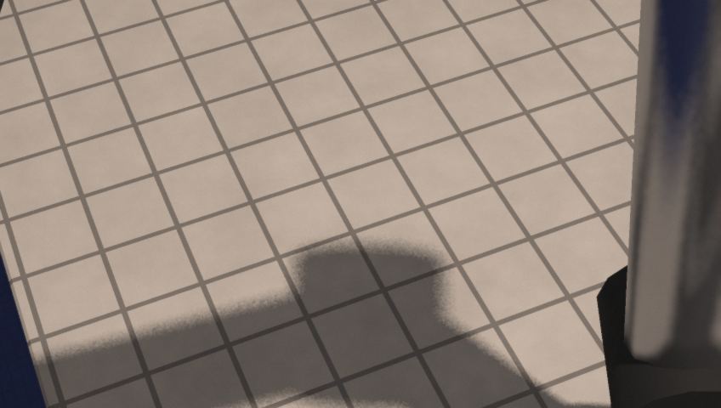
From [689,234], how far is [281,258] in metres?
0.39

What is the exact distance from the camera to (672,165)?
430 mm

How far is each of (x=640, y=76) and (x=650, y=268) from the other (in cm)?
9.1

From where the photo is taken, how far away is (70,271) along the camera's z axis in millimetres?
801

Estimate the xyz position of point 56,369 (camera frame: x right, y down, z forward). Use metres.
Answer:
(-0.183, 0.100, 0.753)

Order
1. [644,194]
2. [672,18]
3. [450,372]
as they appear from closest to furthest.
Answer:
[672,18] → [644,194] → [450,372]

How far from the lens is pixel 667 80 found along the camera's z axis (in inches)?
15.93

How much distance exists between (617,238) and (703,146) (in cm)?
39.6

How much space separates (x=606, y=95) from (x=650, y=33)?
50.1 cm

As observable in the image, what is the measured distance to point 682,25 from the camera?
383 mm

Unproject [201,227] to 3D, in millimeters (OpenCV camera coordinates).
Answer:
(-105, 15, 823)

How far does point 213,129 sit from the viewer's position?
88.2 centimetres

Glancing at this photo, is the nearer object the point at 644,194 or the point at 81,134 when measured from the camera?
the point at 644,194

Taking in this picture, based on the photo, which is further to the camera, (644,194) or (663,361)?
(663,361)

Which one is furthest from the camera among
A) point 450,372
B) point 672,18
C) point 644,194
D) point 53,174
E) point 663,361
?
point 53,174

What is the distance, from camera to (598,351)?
2.462ft

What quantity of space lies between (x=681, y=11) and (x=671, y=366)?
190 mm

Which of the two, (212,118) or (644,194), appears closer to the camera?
(644,194)

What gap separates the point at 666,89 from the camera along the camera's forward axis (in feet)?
1.34

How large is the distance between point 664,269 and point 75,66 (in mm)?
575

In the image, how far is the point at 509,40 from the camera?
3.066 feet

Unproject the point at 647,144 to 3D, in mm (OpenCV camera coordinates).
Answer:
(100, -21, 435)

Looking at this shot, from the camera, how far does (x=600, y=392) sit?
732mm
